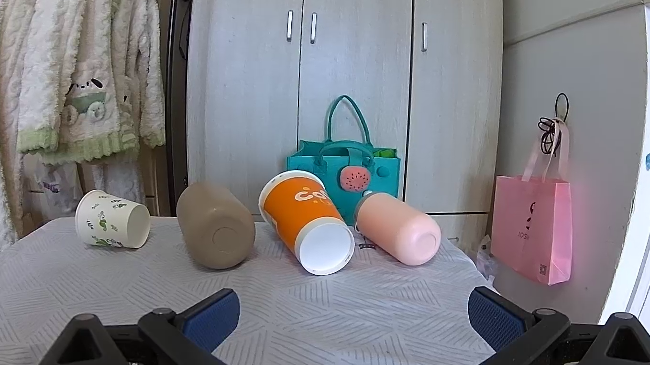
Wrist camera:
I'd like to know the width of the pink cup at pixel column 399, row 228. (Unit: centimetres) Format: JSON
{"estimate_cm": 5.7}
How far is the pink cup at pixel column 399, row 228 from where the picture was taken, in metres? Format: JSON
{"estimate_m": 0.380}
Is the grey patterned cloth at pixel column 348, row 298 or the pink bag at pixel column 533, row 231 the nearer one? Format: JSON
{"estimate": "grey patterned cloth"}
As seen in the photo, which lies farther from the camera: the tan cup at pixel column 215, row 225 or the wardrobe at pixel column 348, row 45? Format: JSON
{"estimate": "wardrobe"}
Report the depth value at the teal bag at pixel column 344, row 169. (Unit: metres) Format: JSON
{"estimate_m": 0.900}
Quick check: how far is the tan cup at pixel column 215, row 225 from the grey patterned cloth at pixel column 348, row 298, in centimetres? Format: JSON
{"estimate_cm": 14.5}
